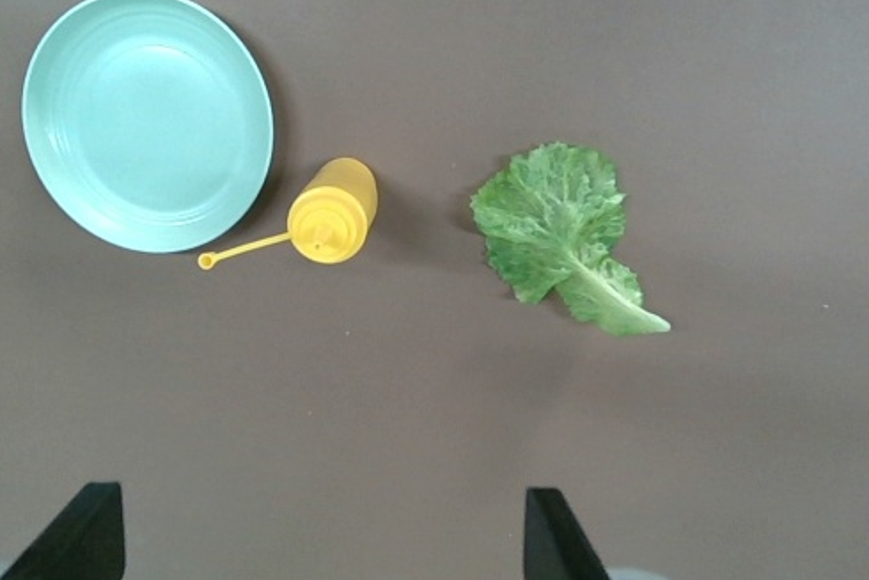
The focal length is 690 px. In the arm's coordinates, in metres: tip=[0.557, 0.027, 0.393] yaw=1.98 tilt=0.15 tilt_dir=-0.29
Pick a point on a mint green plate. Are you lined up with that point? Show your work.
Mint green plate: pixel (148, 109)
Spot straight below the gripper: (404, 213)
Error right in the image ≈ -0.201 m
Error up in the image ≈ 0.085 m
Image right, in the arm's axes = (cos(yaw), sin(yaw)) = (cos(1.98), sin(1.98)) = (-0.398, 0.917)
Image up, in the arm's axes = (-sin(yaw), cos(yaw)) = (-0.917, -0.398)
Move = error right * image right + error up * image up = -0.201 * (-0.398, 0.917) + 0.085 * (-0.917, -0.398) = (0.002, -0.218) m
Goal = tip + move = (0.557, 0.027) + (0.002, -0.218) = (0.559, -0.191) m
Distance to move = sqrt(0.002^2 + (-0.218)^2) = 0.218 m
Lined up (within 0.02 m)? 0.218 >= 0.02, so no
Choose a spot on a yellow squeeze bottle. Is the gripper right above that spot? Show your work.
Yellow squeeze bottle: pixel (332, 210)
Spot straight below the gripper: (404, 213)
Error right in the image ≈ -0.036 m
Error up in the image ≈ 0.029 m
Image right, in the arm's axes = (cos(yaw), sin(yaw)) = (cos(1.98), sin(1.98)) = (-0.398, 0.917)
Image up, in the arm's axes = (-sin(yaw), cos(yaw)) = (-0.917, -0.398)
Move = error right * image right + error up * image up = -0.036 * (-0.398, 0.917) + 0.029 * (-0.917, -0.398) = (-0.012, -0.045) m
Goal = tip + move = (0.557, 0.027) + (-0.012, -0.045) = (0.545, -0.018) m
Distance to move = sqrt((-0.012)^2 + (-0.045)^2) = 0.047 m
Lined up (within 0.02 m)? 0.047 >= 0.02, so no
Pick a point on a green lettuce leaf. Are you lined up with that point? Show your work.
Green lettuce leaf: pixel (550, 215)
Spot straight below the gripper: (404, 213)
Error right in the image ≈ 0.111 m
Error up in the image ≈ 0.002 m
Image right, in the arm's axes = (cos(yaw), sin(yaw)) = (cos(1.98), sin(1.98)) = (-0.398, 0.917)
Image up, in the arm's axes = (-sin(yaw), cos(yaw)) = (-0.917, -0.398)
Move = error right * image right + error up * image up = 0.111 * (-0.398, 0.917) + 0.002 * (-0.917, -0.398) = (-0.046, 0.101) m
Goal = tip + move = (0.557, 0.027) + (-0.046, 0.101) = (0.511, 0.128) m
Distance to move = sqrt((-0.046)^2 + 0.101^2) = 0.111 m
Lined up (within 0.02 m)? 0.111 >= 0.02, so no
